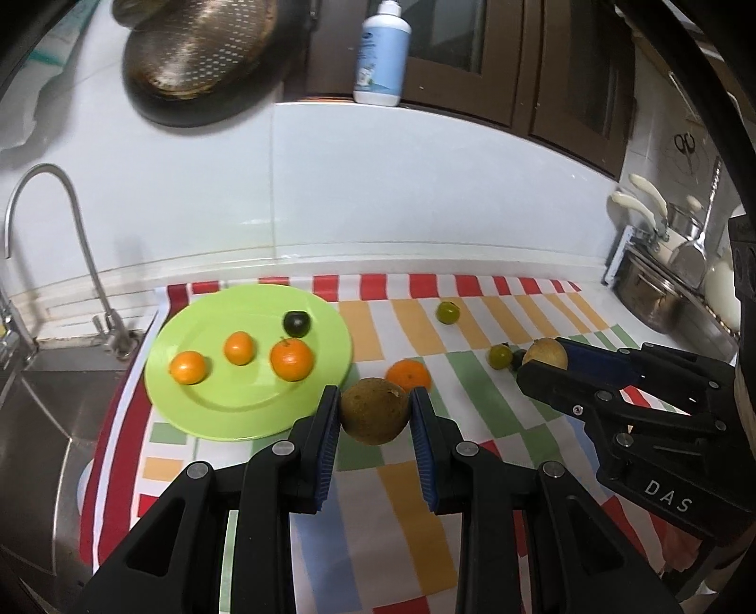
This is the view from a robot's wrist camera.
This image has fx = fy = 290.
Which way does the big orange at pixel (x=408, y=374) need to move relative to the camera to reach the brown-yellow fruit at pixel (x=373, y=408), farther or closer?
closer

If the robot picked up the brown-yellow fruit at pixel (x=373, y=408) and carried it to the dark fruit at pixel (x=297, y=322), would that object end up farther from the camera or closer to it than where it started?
farther

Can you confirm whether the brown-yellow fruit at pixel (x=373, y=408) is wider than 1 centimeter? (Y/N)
Y

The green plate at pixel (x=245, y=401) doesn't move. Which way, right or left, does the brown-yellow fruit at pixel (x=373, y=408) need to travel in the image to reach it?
left

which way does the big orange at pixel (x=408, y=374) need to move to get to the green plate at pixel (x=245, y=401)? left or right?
left

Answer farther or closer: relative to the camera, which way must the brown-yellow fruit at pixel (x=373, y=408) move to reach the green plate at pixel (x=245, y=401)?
farther

